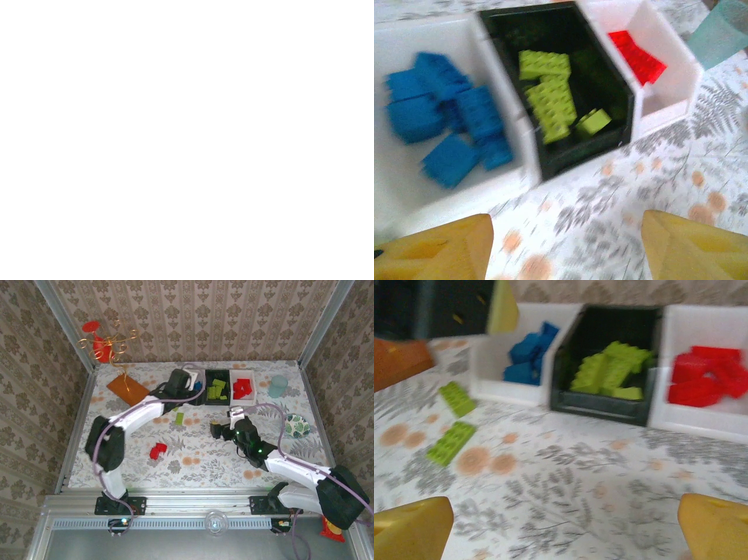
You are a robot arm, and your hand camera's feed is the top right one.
how far left-right is the blue legos near (444, 116) relative to the hand
I need it in centimetres.
Left 12 centimetres
How far does the arm still need to advance before the fingertips are even with the blue legos near (444, 116) (centimetres)?
15 centimetres
